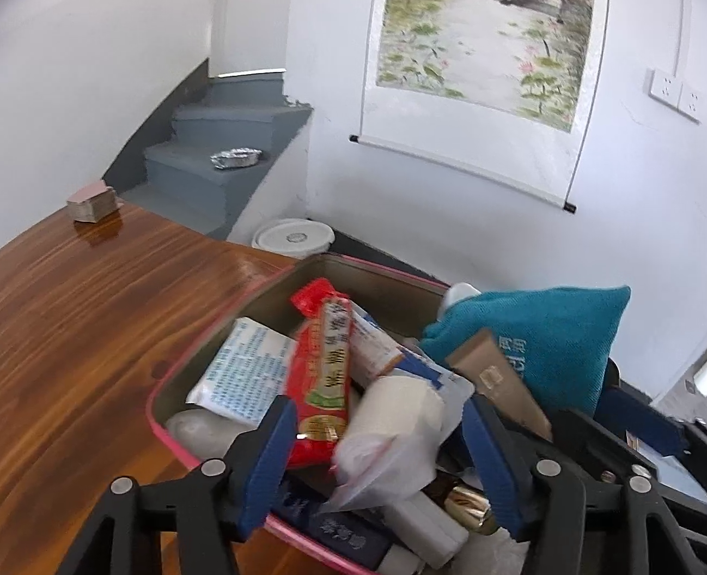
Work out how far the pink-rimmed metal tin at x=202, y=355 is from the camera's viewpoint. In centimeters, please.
17.5 centimeters
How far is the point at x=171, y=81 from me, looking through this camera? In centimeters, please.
142.8 centimeters
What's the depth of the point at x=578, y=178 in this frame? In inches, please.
29.7 inches
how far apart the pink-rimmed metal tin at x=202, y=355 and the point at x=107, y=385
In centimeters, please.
12.0 centimeters
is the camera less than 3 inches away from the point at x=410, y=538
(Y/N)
N
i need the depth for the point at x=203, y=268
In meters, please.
0.333 meters
